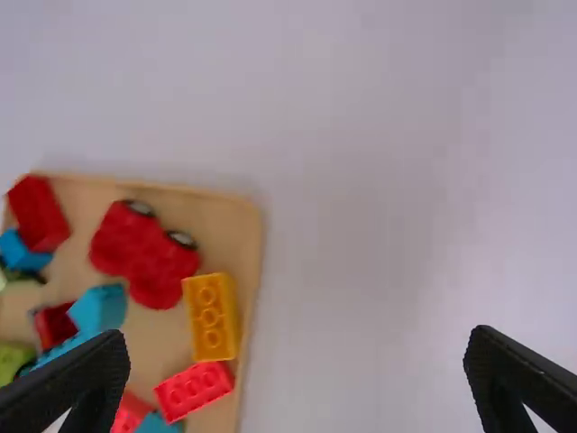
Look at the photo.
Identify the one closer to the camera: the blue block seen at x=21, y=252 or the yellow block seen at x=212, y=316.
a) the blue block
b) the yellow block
b
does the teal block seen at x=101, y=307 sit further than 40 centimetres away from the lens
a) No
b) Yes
a
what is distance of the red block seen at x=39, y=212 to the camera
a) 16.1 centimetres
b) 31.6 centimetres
b
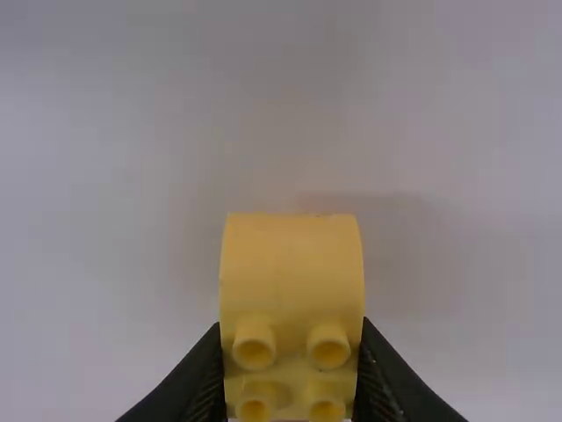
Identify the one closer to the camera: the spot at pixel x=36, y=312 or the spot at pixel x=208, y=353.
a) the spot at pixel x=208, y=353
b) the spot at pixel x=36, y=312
a
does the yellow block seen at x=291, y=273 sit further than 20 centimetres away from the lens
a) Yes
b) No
b
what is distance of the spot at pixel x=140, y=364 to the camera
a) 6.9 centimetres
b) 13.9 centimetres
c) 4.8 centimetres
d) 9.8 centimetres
b
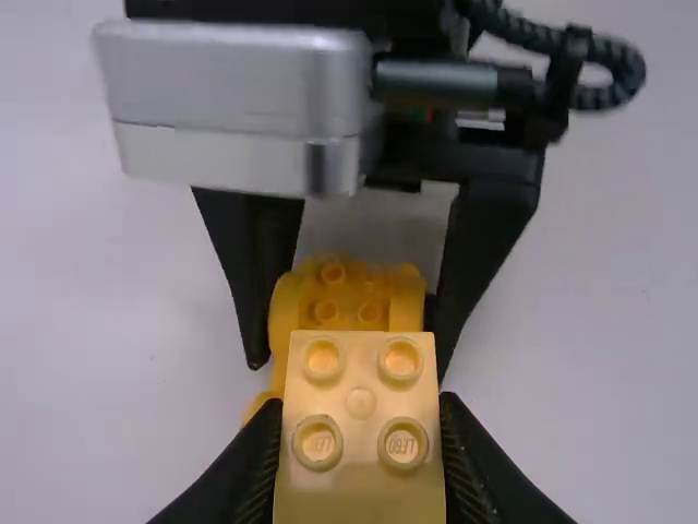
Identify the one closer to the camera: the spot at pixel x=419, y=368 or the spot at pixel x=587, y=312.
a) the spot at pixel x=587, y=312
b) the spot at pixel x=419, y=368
b
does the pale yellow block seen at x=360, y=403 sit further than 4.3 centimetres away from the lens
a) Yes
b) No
a
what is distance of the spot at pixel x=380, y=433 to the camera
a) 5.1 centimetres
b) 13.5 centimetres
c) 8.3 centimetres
c
